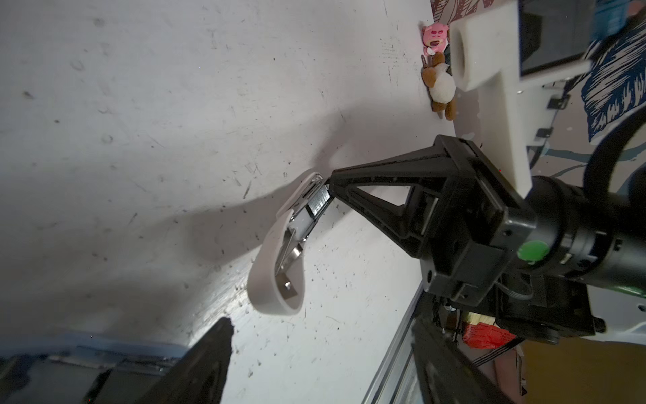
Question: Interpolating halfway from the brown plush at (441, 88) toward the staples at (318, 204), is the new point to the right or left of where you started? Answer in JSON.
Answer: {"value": "left"}

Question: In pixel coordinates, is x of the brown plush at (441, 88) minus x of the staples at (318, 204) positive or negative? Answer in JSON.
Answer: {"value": "positive"}

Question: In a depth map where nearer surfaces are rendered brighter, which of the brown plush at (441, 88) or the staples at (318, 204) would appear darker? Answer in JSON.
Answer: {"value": "the brown plush"}

